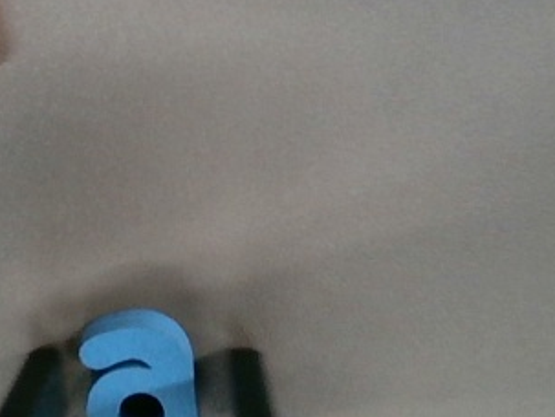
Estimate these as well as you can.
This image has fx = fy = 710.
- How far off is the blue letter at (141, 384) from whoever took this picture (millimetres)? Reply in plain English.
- Somewhere near 153 mm.
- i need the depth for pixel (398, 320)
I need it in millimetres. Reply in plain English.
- The depth is 163 mm.
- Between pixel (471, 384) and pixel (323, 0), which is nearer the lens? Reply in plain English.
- That would be pixel (323, 0).
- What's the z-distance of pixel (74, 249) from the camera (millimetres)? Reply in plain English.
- Pixel (74, 249) sits about 149 mm away.
